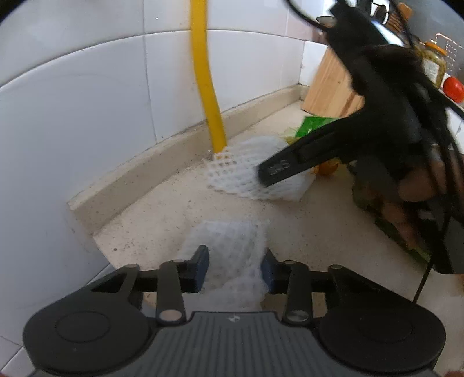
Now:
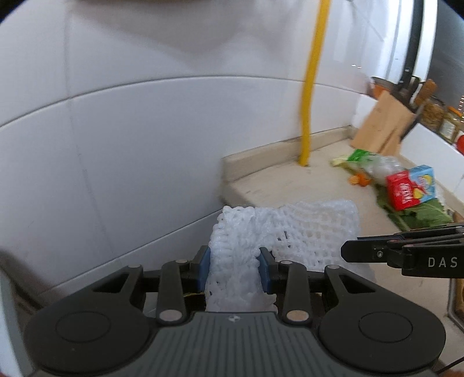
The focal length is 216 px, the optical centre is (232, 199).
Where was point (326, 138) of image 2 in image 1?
[263, 107]
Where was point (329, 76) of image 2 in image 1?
[243, 16]
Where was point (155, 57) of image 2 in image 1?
out of view
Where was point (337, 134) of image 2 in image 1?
[280, 98]
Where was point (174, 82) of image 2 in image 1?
out of view
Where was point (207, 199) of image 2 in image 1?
[82, 258]
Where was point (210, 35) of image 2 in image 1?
out of view
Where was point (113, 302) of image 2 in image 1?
on the gripper
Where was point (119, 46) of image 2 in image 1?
out of view
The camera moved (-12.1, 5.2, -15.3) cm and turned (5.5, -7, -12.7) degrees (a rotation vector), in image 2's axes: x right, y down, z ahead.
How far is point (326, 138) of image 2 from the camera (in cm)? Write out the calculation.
In image 1: (263, 107)
Lens distortion: too large to triangulate
Depth by eye ≈ 53.9 cm
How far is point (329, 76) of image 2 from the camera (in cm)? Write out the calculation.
In image 1: (243, 16)
Lens distortion: too large to triangulate
Depth by eye ≈ 39.9 cm
